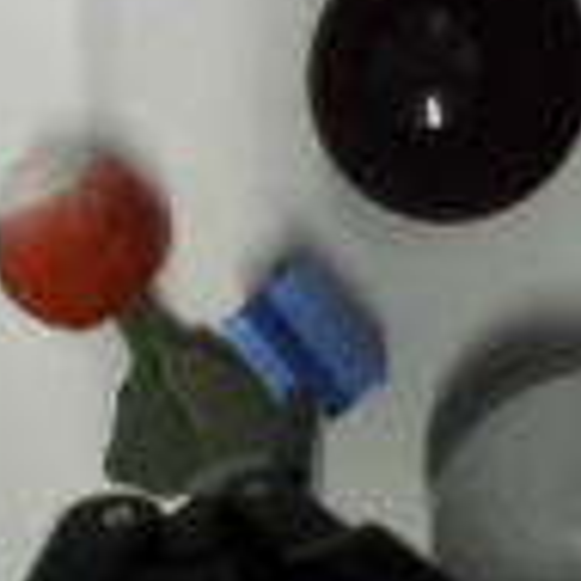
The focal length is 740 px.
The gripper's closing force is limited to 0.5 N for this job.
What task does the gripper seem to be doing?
Reaching for a blue block
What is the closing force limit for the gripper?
The closing force limit is 0.5 N.
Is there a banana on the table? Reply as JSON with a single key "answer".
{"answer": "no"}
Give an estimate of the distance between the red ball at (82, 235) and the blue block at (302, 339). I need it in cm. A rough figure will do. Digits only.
11
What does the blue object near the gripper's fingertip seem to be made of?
It seems to be made of sponge or foam.
